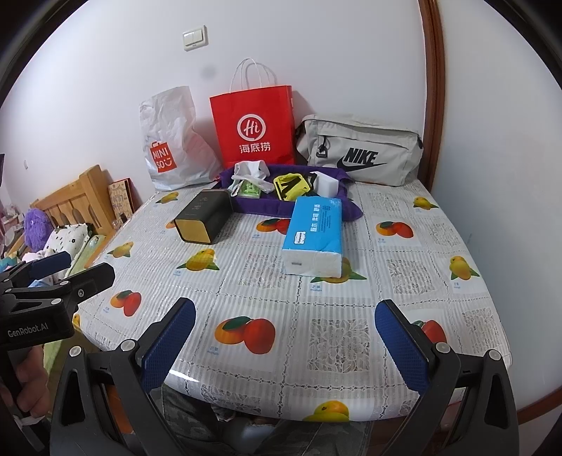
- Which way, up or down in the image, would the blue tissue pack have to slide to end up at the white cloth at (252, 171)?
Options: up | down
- up
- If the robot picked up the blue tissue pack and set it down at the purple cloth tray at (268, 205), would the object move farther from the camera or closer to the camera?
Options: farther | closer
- farther
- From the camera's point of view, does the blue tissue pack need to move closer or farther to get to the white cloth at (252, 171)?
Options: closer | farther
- farther
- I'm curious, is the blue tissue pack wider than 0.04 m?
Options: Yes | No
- Yes
